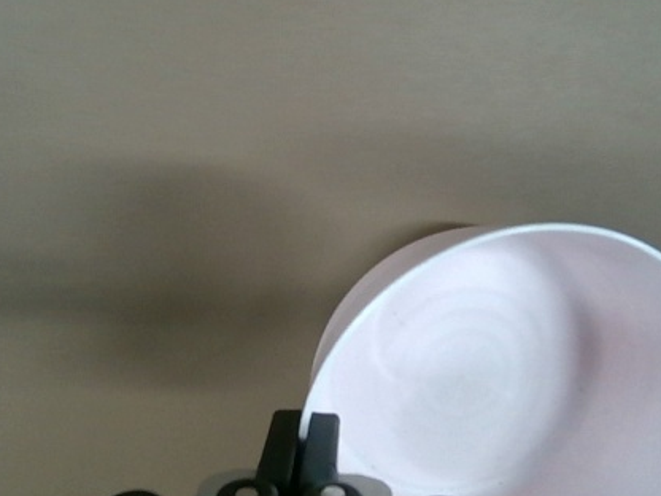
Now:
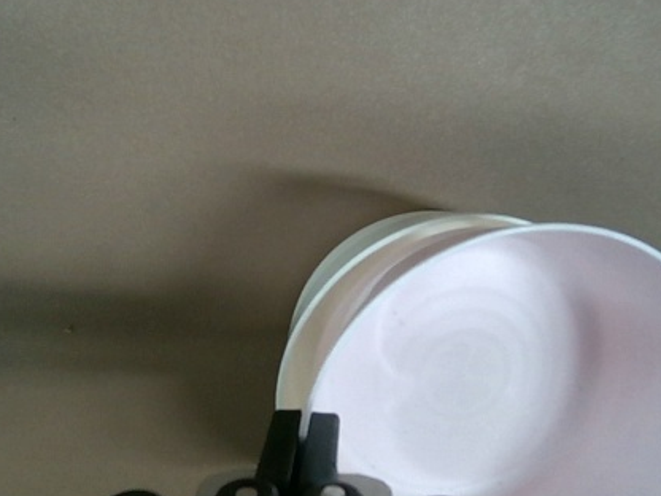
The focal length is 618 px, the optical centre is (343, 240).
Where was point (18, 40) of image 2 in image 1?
[240, 142]
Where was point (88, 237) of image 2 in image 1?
[273, 258]
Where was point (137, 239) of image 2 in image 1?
[302, 259]
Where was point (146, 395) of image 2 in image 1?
[304, 360]
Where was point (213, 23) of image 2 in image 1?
[352, 125]
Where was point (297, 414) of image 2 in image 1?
on the gripper
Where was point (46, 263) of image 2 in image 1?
[248, 275]
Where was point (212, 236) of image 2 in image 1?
[347, 255]
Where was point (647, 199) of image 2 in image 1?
[627, 223]
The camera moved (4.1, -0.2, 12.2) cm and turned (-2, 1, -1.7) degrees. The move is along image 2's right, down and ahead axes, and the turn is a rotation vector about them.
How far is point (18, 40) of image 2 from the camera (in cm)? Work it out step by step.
Same point in image 1: (240, 142)
Lens distortion: small
Without the rotation = (240, 142) rotated by (2, -1, 1.7) degrees = (232, 116)
Shift in x = 232 - 18 = 214 px
Pixels from centre = 232 - 343 = -111 px
Depth = (focal length * move right - pixels from centre * move ahead) / shift = (618 * 4.1 - (-111) * 12.2) / 214 = (2533.8 - (-1354.2)) / 214 = 3888 / 214 = 18.2 cm
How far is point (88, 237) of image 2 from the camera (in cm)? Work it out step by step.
Same point in image 1: (273, 258)
Lens distortion: small
Without the rotation = (273, 258) rotated by (2, -1, 1.7) degrees = (262, 234)
Shift in x = 262 - 88 = 174 px
Pixels from centre = 262 - 343 = -81 px
Depth = (focal length * move right - pixels from centre * move ahead) / shift = (618 * 4.1 - (-81) * 12.2) / 174 = (2533.8 - (-988.2)) / 174 = 3522 / 174 = 20.2 cm
